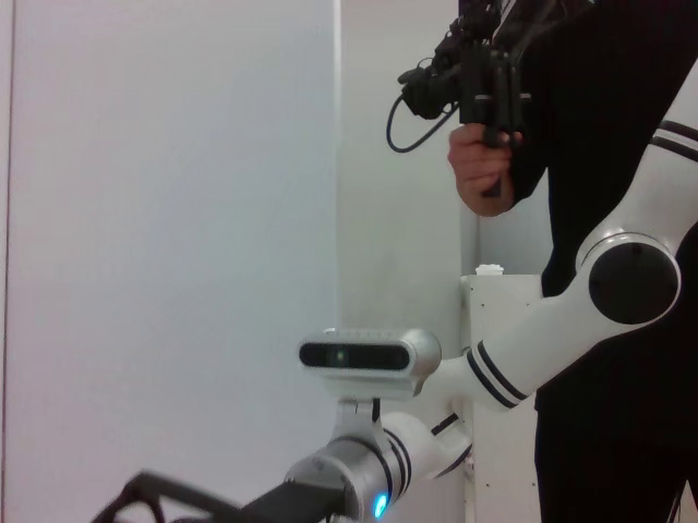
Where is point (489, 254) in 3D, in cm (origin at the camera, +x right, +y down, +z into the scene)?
(65.1, -4.3, 294.0)

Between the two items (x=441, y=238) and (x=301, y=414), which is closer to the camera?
(x=301, y=414)

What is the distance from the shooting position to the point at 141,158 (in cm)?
81.1

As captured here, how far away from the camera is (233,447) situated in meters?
0.786

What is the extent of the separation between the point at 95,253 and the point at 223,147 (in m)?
0.199

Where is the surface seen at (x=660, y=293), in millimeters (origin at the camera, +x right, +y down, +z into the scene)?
(245, 23, 517)

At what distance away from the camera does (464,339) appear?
189.7 cm

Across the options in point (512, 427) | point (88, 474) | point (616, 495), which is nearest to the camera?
point (88, 474)

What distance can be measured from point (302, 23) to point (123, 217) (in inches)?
12.82

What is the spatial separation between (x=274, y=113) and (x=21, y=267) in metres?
0.353

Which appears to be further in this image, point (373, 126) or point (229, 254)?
point (373, 126)

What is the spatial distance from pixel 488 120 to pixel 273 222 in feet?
0.913

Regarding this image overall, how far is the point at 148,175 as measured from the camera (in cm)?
81.0

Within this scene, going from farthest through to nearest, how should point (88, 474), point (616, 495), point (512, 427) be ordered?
point (512, 427), point (616, 495), point (88, 474)

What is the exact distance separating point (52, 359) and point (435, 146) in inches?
54.80

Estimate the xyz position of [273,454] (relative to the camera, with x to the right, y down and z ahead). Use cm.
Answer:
(-8.1, 22.5, 78.6)

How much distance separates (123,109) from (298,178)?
22.7 centimetres

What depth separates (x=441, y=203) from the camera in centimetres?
193.9

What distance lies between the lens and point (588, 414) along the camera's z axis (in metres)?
0.920

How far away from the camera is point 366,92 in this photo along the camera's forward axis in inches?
76.11

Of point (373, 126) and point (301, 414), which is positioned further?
point (373, 126)

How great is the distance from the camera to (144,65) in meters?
0.817

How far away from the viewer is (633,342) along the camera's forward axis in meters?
0.870
